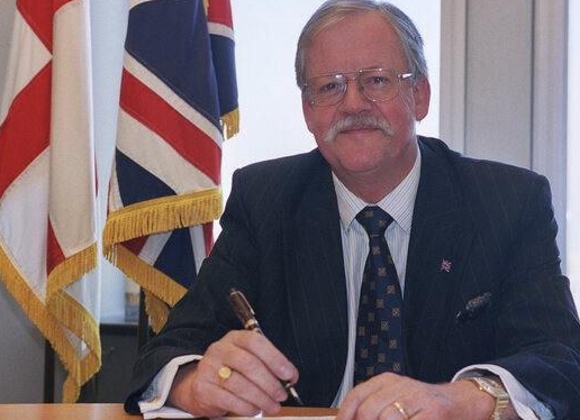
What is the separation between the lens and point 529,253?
72.3 inches

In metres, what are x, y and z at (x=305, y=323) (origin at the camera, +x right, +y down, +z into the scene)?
(0.03, 0.26, 1.86)

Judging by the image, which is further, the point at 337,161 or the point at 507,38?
the point at 507,38

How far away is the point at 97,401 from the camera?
10.7 feet

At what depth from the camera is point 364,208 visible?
1986mm

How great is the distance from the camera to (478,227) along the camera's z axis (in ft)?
6.16

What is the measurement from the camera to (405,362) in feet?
5.94

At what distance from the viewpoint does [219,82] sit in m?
2.98

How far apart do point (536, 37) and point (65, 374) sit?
232cm

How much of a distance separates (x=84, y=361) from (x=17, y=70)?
3.53 ft

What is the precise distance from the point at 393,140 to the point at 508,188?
0.96 feet

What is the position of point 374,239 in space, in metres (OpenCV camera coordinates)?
(0.20, 0.07, 1.91)

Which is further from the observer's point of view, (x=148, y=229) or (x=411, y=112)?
(x=148, y=229)

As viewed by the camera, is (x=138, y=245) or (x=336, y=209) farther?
(x=138, y=245)

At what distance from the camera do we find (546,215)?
1909 millimetres

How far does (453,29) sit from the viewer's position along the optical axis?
3.17 metres

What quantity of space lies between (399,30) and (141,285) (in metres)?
1.34

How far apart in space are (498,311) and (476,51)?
1565mm

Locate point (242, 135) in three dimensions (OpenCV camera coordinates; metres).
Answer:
(-0.21, -0.32, 3.51)

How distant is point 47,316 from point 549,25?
2104 mm

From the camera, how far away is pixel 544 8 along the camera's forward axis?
304 centimetres
